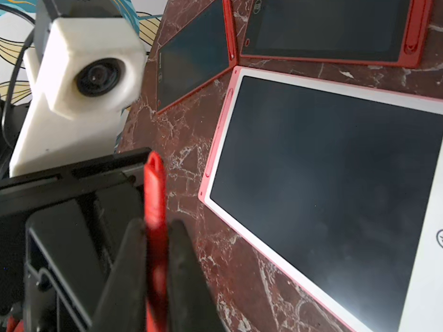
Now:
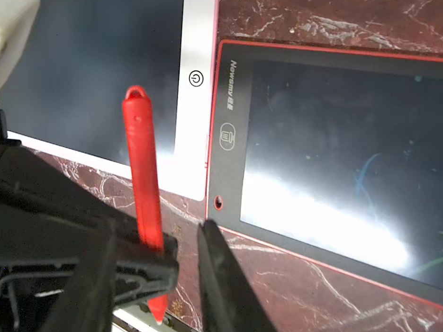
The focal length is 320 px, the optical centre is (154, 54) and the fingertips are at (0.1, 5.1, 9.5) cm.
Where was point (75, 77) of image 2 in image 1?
[287, 183]
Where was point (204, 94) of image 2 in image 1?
out of view
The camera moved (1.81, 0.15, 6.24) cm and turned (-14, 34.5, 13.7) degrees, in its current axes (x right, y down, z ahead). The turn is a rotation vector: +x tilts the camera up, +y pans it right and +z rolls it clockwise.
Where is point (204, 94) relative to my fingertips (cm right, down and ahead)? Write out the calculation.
Same point in image 1: out of view, so can't triangulate
Depth by eye ≈ 26.4 cm
Right of the camera ≈ 4.1 cm
Down from the camera ≈ 3.1 cm
Offset = (right, down, depth) - fingertips = (4.1, 3.1, 26.4) - (0.1, 5.1, 9.5) = (4.0, -2.0, 16.9) cm
Between the fingers? no
